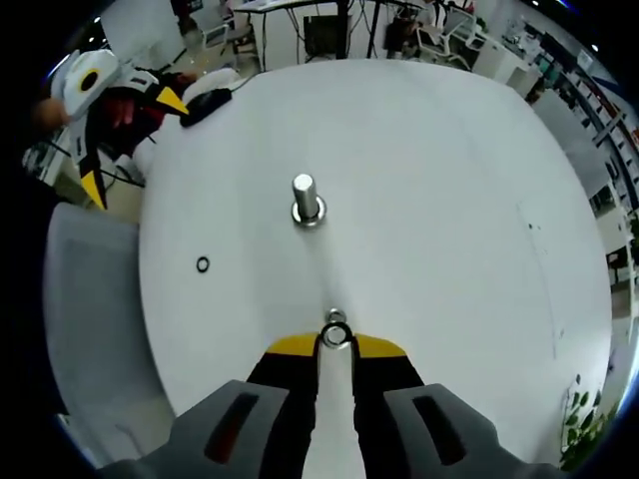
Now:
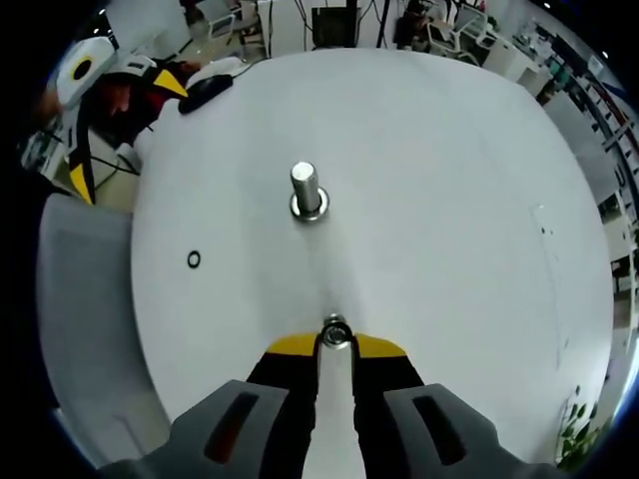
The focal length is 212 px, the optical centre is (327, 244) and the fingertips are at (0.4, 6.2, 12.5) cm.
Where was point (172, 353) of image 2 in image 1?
[179, 356]
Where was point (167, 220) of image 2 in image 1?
[173, 228]
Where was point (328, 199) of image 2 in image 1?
[326, 206]
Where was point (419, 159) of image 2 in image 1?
[411, 165]
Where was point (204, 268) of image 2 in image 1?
[211, 273]
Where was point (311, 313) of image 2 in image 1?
[311, 314]
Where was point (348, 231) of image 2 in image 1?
[345, 235]
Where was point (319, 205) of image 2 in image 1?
[317, 211]
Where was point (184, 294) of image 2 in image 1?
[191, 299]
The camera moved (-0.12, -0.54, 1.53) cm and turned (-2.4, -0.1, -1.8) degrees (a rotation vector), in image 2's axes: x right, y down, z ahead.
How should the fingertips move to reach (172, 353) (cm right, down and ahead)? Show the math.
In image 1: (179, 356)
Lens distortion: too large to triangulate
Estimated depth ≈ 16.2 cm
Right of the camera ≈ -17.0 cm
Down from the camera ≈ 12.0 cm
From the fingertips = (right, down, depth) - fingertips = (-17.0, 12.0, 16.2) - (0.4, 6.2, 12.5) = (-17.4, 5.8, 3.7) cm
Is that point where the fingertips would close? no
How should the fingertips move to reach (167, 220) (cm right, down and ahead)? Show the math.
In image 1: (173, 228)
Lens distortion: too large to triangulate
Estimated depth ≈ 20.2 cm
Right of the camera ≈ -19.4 cm
Down from the camera ≈ -2.9 cm
From the fingertips = (right, down, depth) - fingertips = (-19.4, -2.9, 20.2) - (0.4, 6.2, 12.5) = (-19.8, -9.1, 7.7) cm
Is that point where the fingertips would close? no
